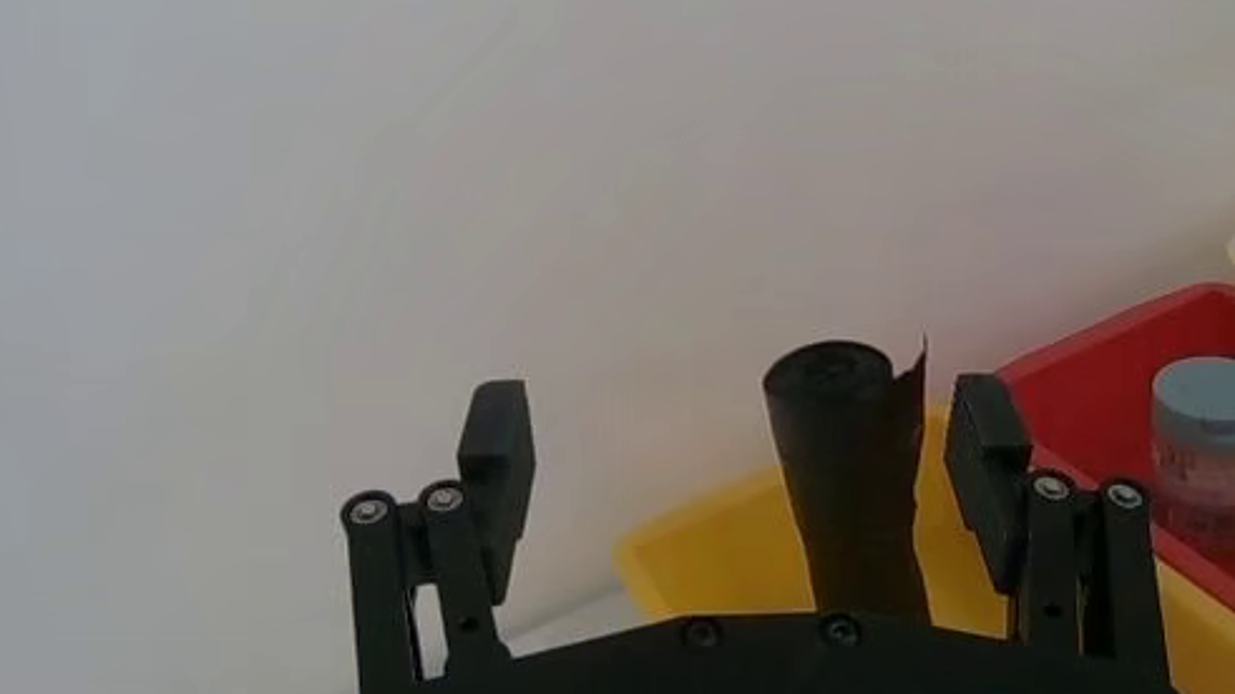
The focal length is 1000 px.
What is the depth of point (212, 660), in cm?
40.3
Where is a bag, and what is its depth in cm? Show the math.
Position in the image: (846, 484)
Opposite edges: (785, 485), (916, 483)
Span in pixels = √((916 - 785)² + (485 - 483)²) = 131 px
True span ≈ 4.4 cm
Depth = focal length × true span / span in pixels = 1000 × 4.4 / 131 = 33.6 cm
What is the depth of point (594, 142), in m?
0.399
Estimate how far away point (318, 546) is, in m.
0.407
